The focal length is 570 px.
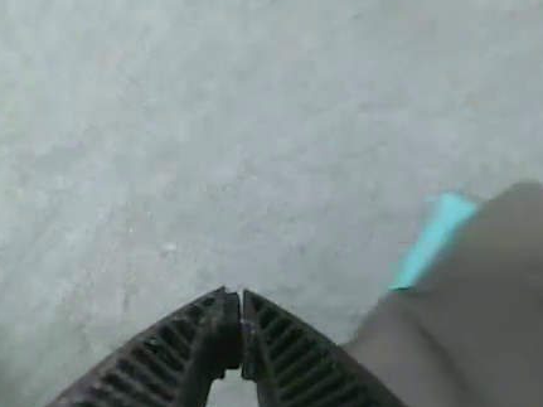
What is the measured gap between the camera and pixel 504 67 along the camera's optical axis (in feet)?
1.046

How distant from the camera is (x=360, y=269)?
0.978 feet

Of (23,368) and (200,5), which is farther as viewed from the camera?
(200,5)

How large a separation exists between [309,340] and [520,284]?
0.182 meters

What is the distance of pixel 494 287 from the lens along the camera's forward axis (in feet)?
0.856

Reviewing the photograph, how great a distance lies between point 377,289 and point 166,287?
0.357ft

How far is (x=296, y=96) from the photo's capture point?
312 millimetres

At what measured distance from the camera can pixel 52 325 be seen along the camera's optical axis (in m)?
0.288

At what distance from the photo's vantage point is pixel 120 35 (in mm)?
314

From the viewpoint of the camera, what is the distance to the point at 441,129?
1.024ft

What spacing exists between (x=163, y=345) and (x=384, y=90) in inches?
9.42

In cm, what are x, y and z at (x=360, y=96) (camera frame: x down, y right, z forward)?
(-5.8, 4.9, 31.3)

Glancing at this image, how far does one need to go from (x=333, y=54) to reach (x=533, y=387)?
19.3cm

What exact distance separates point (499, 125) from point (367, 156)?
0.245 feet

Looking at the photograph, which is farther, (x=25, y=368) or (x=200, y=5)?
(x=200, y=5)

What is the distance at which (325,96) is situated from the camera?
31.3cm

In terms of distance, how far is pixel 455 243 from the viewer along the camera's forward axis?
0.268m

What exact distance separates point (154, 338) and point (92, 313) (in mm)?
195

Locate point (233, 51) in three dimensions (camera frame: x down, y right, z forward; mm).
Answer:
(-83, -21, 315)

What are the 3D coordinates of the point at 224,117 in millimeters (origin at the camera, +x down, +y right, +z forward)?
(-46, -25, 309)
